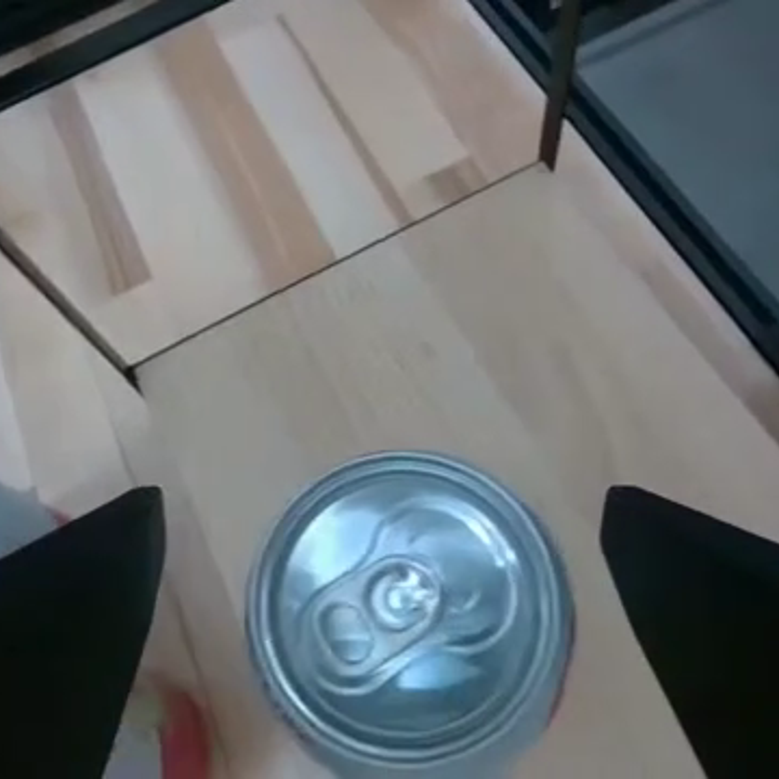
jaw tip to the silver can near (407,587) distance: 27 millimeters
